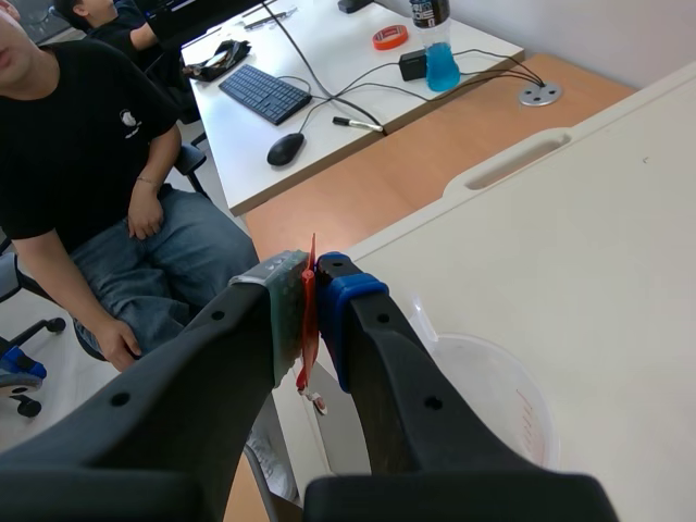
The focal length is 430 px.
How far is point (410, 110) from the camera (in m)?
0.859
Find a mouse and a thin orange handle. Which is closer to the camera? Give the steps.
Mouse: at (285, 149), depth ≈ 88.1 cm
Thin orange handle: at (310, 326), depth ≈ 12.5 cm
Compare the depths: 12.5 < 88.1
Closer: thin orange handle
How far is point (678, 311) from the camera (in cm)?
25.7
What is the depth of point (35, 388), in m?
1.703
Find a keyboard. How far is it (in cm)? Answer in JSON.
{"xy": [266, 94], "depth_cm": 109.9}
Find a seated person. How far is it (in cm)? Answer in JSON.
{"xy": [94, 162], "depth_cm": 100.8}
